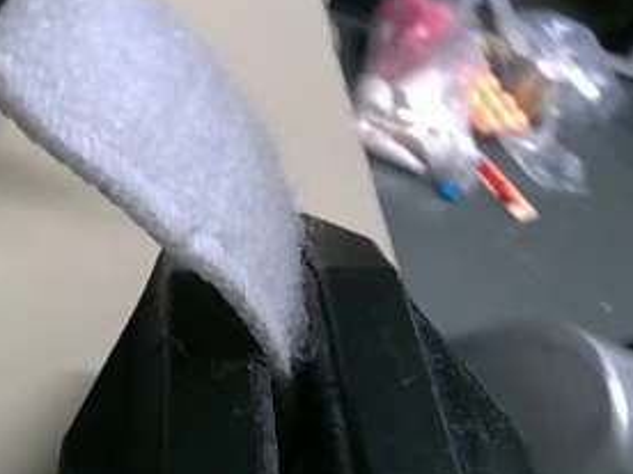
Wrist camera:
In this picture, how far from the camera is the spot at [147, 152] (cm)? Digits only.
6.2

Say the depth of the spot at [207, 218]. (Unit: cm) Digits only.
6.6

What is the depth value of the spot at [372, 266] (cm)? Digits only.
7.8

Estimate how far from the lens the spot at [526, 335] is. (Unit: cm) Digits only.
34.2

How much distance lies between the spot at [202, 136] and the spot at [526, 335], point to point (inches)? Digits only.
11.5

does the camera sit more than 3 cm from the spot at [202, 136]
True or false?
true

